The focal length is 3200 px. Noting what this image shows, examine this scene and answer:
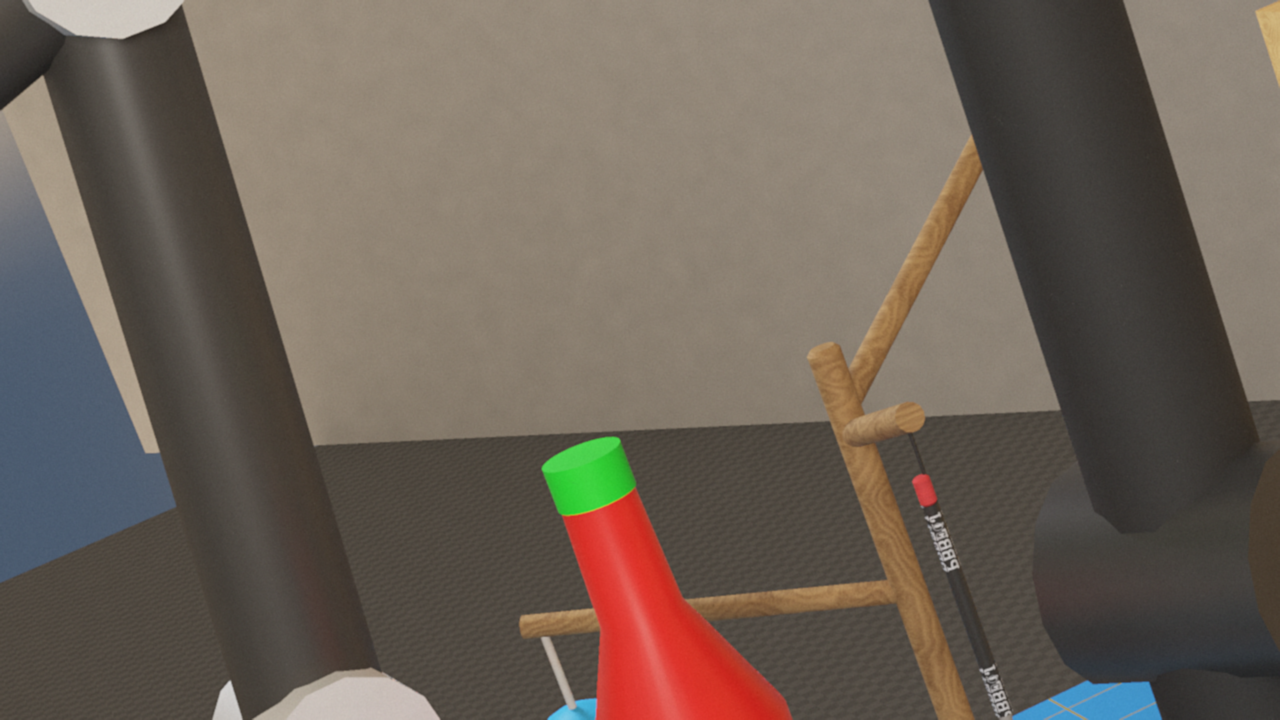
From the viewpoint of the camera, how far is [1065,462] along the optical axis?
4.230 m

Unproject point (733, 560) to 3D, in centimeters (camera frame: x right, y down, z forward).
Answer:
(12.7, 27.2, 434.0)

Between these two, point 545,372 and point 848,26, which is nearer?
point 848,26

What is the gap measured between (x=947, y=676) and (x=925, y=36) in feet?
9.905

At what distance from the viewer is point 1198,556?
114.1cm

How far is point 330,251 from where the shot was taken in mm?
5600

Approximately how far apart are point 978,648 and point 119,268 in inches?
14.88

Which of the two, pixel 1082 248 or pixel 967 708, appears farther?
pixel 967 708

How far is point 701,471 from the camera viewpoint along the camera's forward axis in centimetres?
481.3

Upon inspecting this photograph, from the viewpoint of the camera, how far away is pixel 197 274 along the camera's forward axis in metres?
1.227

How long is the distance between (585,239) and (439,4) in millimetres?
440

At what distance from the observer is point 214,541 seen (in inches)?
49.22

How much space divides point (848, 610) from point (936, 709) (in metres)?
2.591

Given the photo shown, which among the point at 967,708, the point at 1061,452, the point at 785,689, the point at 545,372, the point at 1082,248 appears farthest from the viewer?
the point at 545,372

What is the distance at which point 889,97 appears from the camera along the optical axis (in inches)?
174.86

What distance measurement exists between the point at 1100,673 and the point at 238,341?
1.156 feet

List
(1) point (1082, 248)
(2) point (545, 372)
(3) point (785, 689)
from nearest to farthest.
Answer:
(1) point (1082, 248) → (3) point (785, 689) → (2) point (545, 372)

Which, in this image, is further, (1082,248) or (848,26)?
(848,26)

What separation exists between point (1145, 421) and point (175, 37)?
15.50 inches

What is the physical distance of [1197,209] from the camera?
4.123 meters

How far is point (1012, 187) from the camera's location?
3.736 ft

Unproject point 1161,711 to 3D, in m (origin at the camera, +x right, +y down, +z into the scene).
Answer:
(0.196, 0.132, 1.201)

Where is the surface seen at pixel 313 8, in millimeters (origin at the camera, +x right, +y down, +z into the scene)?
(-544, -585, 5331)
